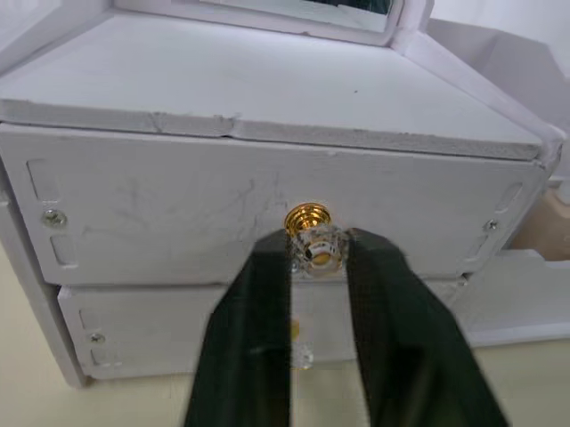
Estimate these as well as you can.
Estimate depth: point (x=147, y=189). Roughly 8.9 cm.
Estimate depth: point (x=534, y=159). Roughly 10.8 cm.
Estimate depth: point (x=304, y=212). Roughly 9.8 cm.
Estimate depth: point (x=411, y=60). Roughly 19.3 cm.
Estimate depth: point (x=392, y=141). Roughly 9.3 cm.
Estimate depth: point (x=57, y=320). Roughly 11.6 cm.
